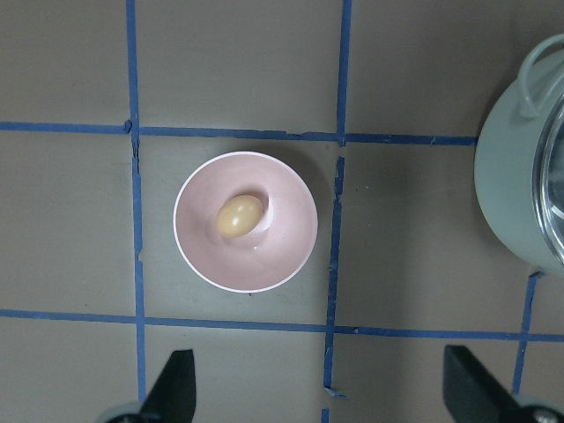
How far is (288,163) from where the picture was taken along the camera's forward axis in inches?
18.69

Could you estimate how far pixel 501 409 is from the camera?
0.359 feet

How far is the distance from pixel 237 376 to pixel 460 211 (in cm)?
34.6

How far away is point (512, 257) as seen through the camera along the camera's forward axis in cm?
48.6

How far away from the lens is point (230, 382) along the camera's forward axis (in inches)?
20.84

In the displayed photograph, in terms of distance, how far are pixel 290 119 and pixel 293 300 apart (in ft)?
0.719

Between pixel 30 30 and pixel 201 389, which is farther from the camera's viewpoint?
pixel 201 389

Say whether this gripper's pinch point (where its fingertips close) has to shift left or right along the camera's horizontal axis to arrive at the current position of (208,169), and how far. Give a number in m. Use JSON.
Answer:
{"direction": "left", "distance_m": 0.095}

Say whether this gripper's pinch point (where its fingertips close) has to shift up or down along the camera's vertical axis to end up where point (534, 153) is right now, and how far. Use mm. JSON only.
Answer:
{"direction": "up", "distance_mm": 108}

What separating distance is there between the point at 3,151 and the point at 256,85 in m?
0.310

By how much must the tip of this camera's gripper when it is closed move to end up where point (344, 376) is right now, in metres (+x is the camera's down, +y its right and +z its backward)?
(0.154, 0.063, -0.361)

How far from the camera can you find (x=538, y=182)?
34.9cm

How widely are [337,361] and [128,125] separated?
1.264 feet

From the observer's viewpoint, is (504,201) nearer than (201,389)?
Yes

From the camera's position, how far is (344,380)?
0.523 m

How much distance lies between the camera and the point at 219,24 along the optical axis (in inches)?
17.65

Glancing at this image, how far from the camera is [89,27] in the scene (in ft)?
1.487

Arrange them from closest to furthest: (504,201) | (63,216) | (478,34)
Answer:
(504,201) → (478,34) → (63,216)

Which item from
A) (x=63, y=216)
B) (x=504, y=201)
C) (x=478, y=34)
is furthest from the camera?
(x=63, y=216)

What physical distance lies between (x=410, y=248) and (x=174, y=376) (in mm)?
406

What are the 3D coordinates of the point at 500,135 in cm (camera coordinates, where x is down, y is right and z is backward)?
(-7.5, 21.3, -40.2)

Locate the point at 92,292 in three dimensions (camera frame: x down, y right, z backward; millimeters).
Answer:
(103, -244, -512)

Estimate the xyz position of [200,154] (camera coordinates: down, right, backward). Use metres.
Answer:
(-0.066, -0.100, -0.476)

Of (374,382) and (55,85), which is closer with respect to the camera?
(55,85)

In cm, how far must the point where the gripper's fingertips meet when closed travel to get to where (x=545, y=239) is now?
29.3

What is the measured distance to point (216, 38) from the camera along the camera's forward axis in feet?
1.480

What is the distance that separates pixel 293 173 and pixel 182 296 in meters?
0.216
